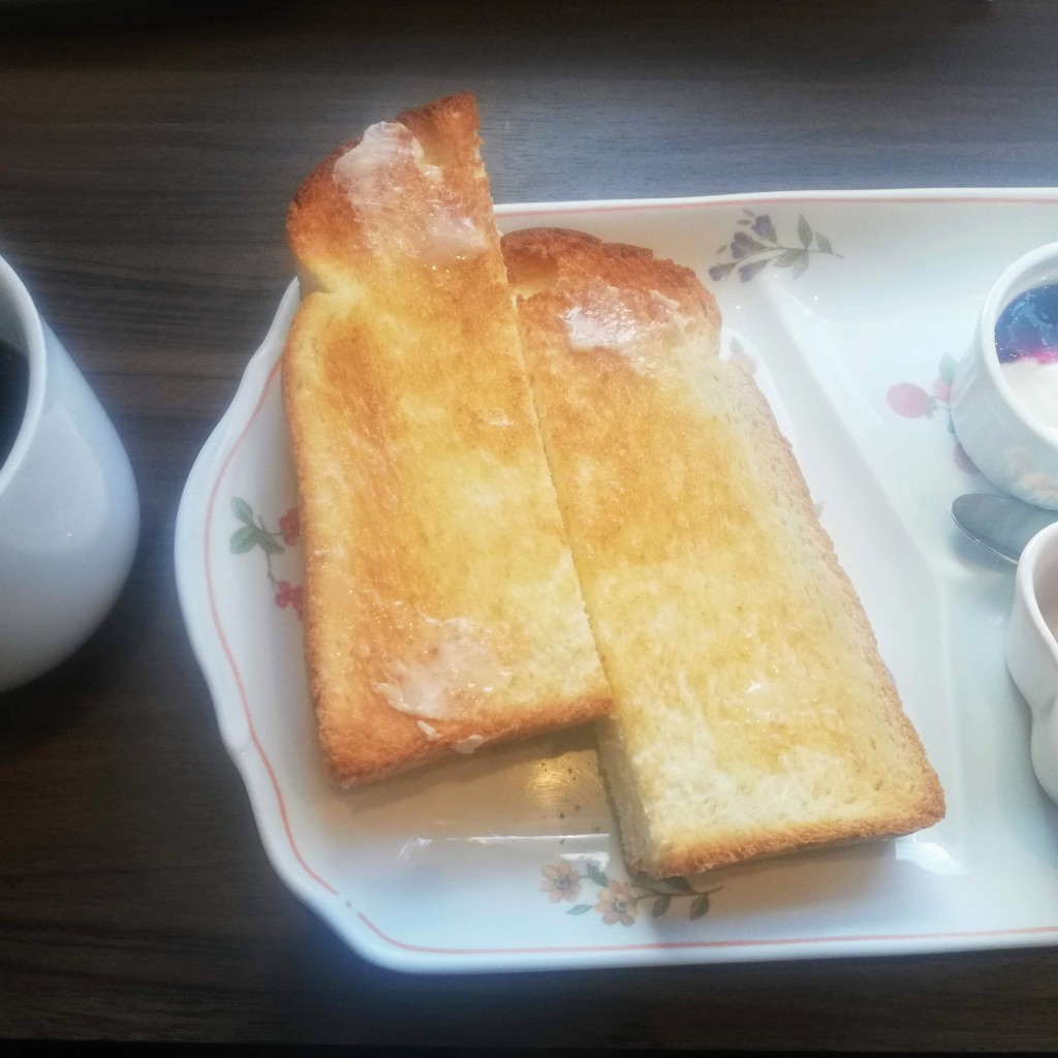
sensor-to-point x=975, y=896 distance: 10.3 in
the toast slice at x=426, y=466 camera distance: 10.9 in
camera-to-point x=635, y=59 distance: 13.8 in
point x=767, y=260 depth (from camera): 12.4 in
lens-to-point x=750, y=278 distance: 12.4 in
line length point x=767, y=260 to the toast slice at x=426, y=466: 3.8 in
